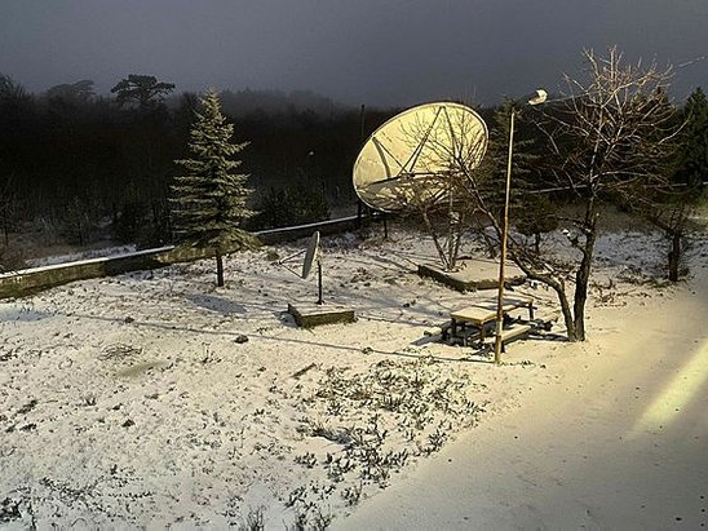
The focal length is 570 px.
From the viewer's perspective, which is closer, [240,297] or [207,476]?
[207,476]

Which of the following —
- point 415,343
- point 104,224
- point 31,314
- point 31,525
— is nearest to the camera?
point 31,525

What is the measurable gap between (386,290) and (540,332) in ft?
19.1

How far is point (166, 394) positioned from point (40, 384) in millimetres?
2824

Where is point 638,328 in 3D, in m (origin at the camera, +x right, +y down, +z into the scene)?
(6.61, 1.48, 13.73)

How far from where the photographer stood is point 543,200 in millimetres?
23446

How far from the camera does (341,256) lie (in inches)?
920

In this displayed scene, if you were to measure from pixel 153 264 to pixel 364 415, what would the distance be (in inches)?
561

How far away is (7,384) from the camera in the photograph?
11.3m

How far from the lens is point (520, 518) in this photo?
6.93m

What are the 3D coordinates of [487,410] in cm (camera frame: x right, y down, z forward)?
(224, 243, 977)

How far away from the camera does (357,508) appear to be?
721 cm

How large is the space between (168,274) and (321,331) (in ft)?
28.3

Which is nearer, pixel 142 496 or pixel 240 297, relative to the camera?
pixel 142 496

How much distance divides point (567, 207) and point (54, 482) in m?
27.8

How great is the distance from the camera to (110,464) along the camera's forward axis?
8413 mm

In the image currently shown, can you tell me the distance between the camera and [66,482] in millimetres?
7937

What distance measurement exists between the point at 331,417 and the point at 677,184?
2625 centimetres

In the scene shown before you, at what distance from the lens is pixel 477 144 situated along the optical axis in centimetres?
1930

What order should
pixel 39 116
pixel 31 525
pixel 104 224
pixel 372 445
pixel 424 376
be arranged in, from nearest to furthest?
pixel 31 525
pixel 372 445
pixel 424 376
pixel 104 224
pixel 39 116

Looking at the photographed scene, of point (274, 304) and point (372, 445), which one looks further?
point (274, 304)

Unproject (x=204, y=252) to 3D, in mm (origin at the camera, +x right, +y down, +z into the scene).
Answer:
(-5855, -504, 22192)

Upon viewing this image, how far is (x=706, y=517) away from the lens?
22.3 feet
